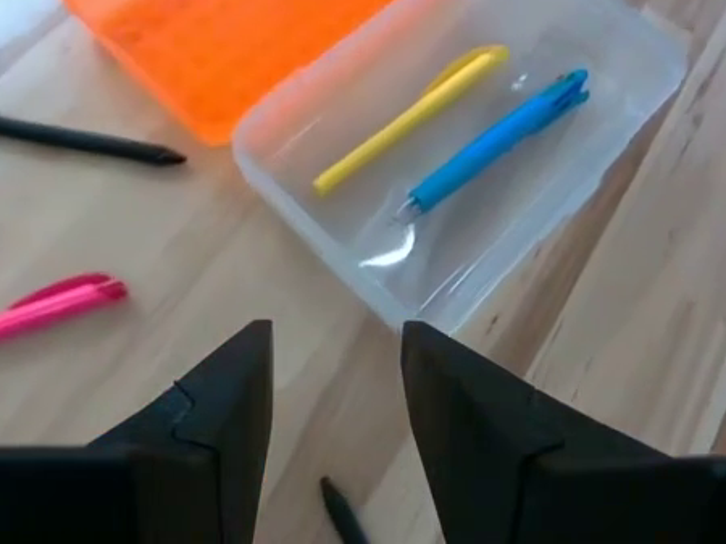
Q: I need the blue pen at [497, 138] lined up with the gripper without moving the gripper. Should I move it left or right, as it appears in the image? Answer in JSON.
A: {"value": "left"}
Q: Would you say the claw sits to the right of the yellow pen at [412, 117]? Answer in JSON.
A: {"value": false}
